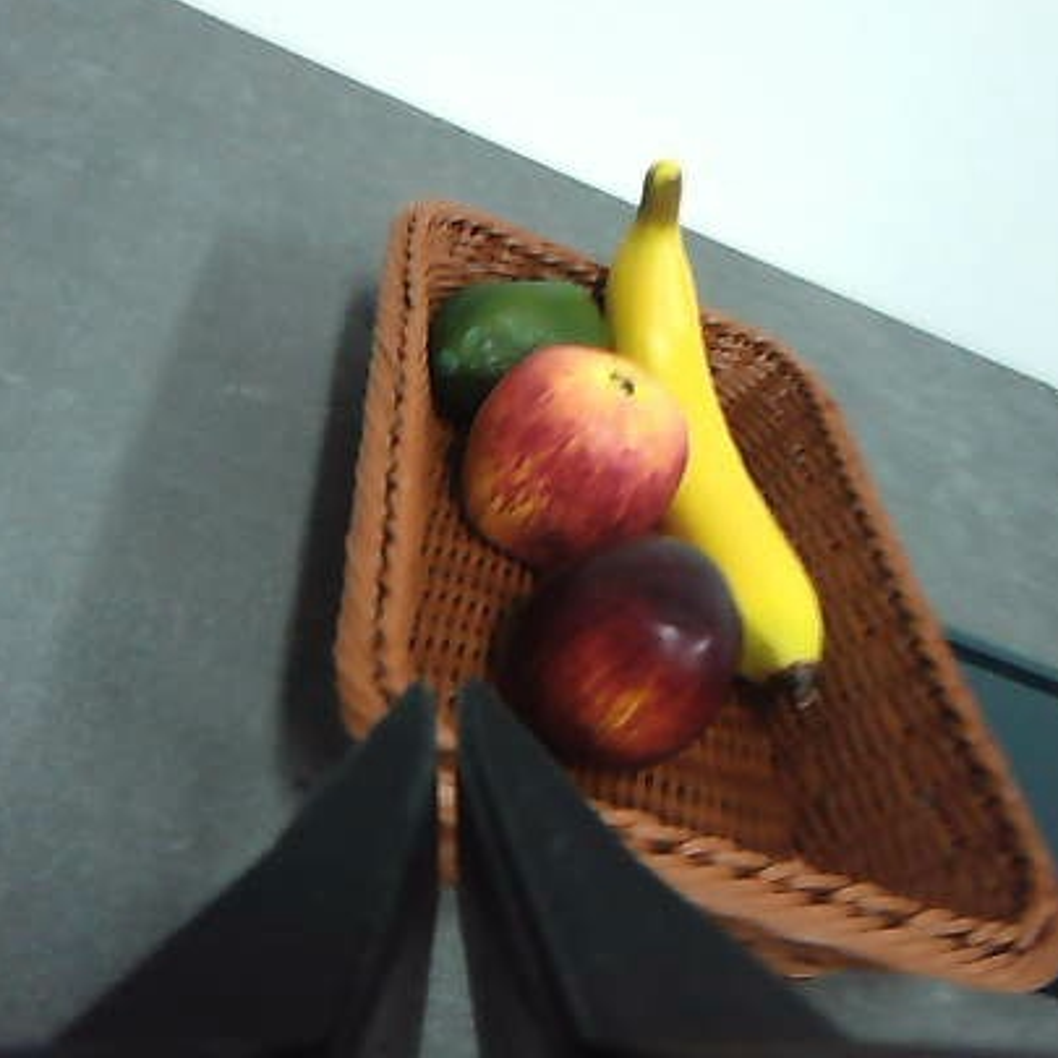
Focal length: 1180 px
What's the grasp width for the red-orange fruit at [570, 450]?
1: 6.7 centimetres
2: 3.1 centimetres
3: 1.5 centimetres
1: 6.7 centimetres
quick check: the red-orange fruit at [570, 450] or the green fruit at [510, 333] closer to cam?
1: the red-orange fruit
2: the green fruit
1: the red-orange fruit
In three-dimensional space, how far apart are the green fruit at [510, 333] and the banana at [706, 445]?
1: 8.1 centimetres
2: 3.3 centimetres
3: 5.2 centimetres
1: 8.1 centimetres
